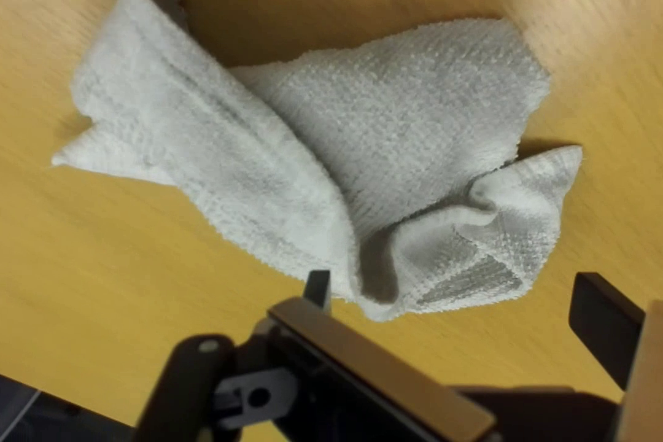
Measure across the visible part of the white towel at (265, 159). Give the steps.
True span ≈ 28.0 cm
Endpoints: (64, 148), (573, 177)
Span in the image = sqrt((573 - 64)^2 + (177 - 148)^2) = 510 px
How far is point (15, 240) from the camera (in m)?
0.346
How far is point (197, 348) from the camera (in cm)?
10.1
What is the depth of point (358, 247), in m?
0.220
